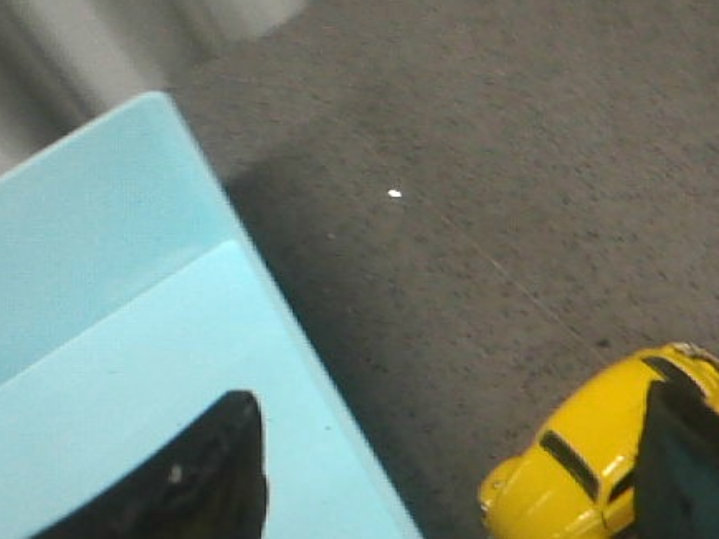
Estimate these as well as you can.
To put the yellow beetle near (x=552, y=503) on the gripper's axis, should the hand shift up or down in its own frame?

down

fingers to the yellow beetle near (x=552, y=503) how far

173 millimetres

